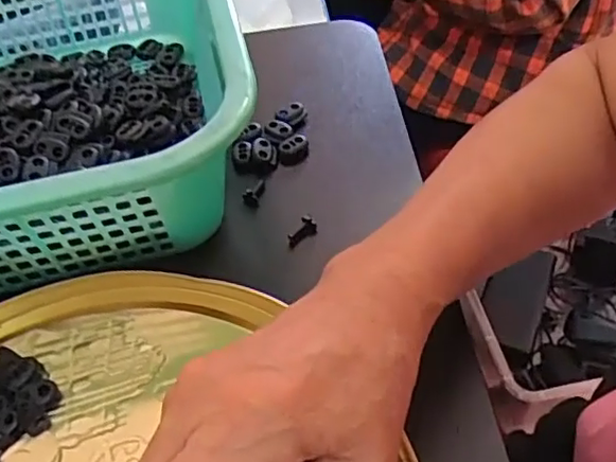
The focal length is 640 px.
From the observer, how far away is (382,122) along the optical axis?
1.466ft

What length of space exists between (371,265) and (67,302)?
201 millimetres

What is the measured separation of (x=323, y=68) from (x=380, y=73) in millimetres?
43

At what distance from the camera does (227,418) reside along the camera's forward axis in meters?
0.179

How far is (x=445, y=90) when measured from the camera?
2.661 feet

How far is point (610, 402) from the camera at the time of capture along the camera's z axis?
44.3 centimetres

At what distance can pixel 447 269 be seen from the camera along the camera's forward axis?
0.250 m

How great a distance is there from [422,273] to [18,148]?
0.261 metres

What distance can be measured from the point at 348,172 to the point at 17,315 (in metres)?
0.218

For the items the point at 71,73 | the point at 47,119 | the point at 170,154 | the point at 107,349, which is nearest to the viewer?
the point at 170,154

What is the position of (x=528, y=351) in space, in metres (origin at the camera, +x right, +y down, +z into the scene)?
(0.256, 0.139, 0.747)

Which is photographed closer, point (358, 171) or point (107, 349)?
point (107, 349)

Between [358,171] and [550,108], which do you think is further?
[358,171]

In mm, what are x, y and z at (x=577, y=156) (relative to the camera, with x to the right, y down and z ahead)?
(129, -36, 309)

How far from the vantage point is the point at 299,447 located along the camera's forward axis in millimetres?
183

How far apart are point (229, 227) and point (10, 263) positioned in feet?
0.419

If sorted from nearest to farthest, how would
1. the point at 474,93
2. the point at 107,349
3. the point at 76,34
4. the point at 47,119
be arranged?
the point at 107,349 < the point at 47,119 < the point at 76,34 < the point at 474,93

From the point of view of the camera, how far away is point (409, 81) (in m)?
0.834

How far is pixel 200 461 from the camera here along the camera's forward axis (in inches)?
6.86

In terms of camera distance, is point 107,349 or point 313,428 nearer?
point 313,428

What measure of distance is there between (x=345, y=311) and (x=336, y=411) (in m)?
0.042

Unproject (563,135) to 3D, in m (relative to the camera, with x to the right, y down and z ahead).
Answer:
(0.122, -0.046, 0.308)

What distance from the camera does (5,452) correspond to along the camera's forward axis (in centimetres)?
31.0
